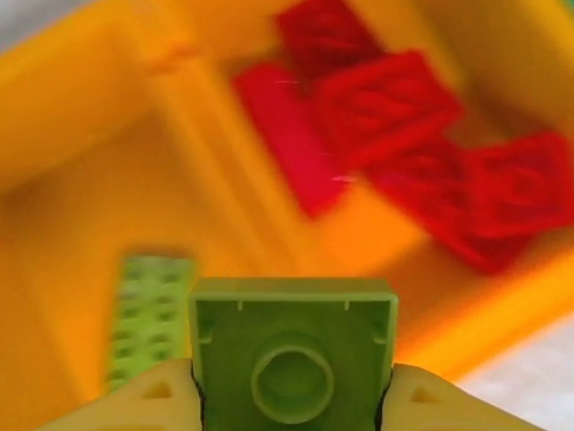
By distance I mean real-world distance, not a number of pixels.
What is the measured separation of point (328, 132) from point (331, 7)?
6.6 cm

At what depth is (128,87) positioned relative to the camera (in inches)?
8.99

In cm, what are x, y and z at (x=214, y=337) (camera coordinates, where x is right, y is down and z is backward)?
(-1.0, 1.7, -7.9)

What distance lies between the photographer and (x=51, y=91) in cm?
20.5

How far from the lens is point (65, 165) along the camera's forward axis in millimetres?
258

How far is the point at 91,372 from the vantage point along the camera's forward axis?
0.797ft

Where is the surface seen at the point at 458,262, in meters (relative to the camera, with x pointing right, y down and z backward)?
(0.073, 0.020, -0.235)

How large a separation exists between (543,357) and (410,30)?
0.156 metres

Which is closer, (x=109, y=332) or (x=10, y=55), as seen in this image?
(x=10, y=55)

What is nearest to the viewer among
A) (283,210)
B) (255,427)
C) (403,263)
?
(255,427)

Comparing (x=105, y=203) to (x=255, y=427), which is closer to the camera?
(x=255, y=427)

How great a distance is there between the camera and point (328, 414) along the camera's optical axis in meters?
0.081

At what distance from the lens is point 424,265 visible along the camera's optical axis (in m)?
0.239

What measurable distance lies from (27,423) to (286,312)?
0.162 m

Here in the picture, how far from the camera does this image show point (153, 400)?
0.259 feet

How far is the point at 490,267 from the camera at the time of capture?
8.43 inches

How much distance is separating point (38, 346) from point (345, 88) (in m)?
0.165

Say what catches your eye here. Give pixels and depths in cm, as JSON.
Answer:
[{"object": "lime green lego", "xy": [294, 396], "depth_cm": 8.2}]
